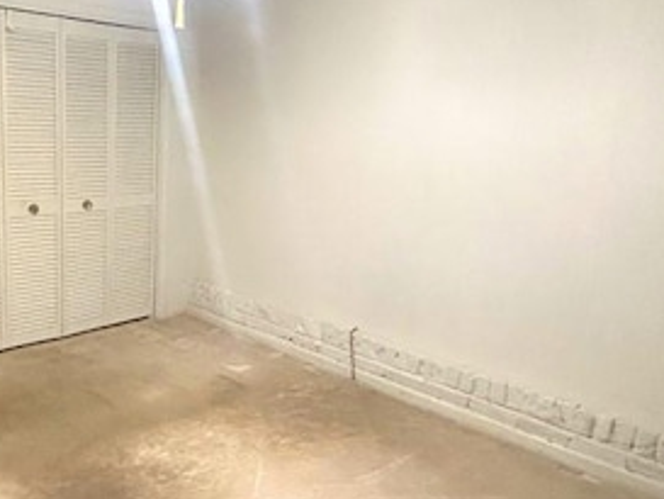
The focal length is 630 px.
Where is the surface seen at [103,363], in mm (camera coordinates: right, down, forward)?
(-1343, 662, 3443)

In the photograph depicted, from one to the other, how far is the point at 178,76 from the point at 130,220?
1.02 m

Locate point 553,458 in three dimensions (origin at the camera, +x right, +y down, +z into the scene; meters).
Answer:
(0.92, 0.92, 3.09)

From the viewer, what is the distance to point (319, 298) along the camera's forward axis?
383cm

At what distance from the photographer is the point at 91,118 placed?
359 cm

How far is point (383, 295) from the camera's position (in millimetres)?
3579

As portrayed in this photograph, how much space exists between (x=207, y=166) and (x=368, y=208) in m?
1.26

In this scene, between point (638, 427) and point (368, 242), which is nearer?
point (638, 427)

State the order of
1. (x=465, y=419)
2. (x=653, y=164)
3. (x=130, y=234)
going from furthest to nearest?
1. (x=130, y=234)
2. (x=465, y=419)
3. (x=653, y=164)

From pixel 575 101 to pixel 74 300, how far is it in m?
2.91

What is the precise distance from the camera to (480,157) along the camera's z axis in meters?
3.18

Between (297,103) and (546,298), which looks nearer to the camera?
(546,298)

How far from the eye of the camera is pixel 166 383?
3309 mm

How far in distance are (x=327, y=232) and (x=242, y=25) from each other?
140cm

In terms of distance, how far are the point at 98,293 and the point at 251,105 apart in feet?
5.13

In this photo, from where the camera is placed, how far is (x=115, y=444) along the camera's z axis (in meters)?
2.64

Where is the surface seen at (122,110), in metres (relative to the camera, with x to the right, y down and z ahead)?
(-1.35, -0.88, 3.77)

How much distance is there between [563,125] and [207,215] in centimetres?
229

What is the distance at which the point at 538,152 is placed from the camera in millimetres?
3031

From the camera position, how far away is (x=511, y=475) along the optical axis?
9.50 ft

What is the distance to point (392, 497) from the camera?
2.60 metres

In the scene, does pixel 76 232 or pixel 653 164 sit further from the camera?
pixel 76 232

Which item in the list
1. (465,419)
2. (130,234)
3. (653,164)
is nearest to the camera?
(653,164)
